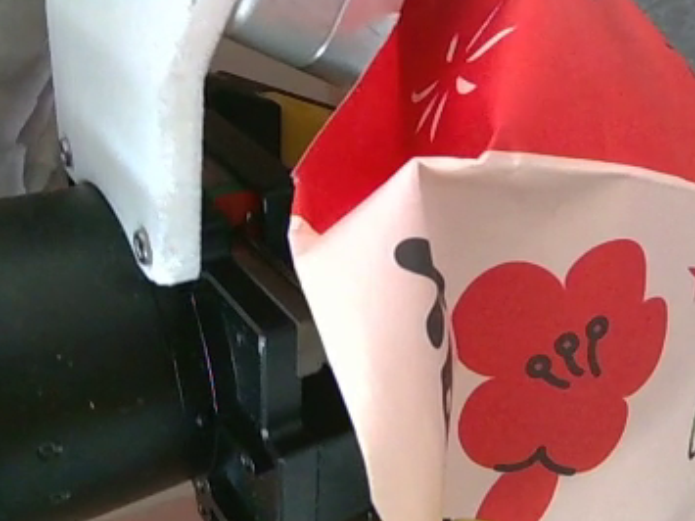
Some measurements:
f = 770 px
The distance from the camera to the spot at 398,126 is one hundred three millimetres.
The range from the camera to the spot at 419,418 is eighty-one millimetres.
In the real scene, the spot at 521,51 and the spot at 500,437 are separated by fifty-seven millimetres, point to point.
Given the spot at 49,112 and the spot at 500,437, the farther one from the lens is the spot at 49,112.
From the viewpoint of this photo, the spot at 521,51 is one hundred two millimetres away.
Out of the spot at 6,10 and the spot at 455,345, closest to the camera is the spot at 455,345.
